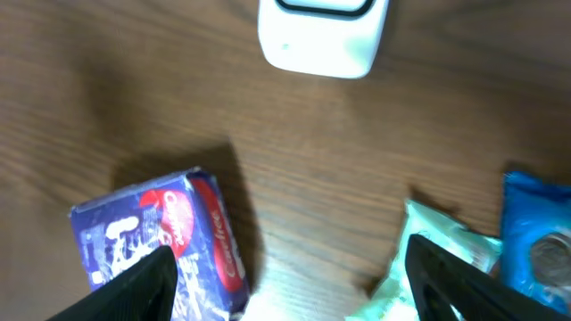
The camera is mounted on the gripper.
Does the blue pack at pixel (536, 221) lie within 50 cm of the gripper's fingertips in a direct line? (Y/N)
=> Y
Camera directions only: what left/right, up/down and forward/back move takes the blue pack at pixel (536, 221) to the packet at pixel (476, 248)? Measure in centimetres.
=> left by 3.7 cm, down by 2.3 cm, forward by 1.0 cm
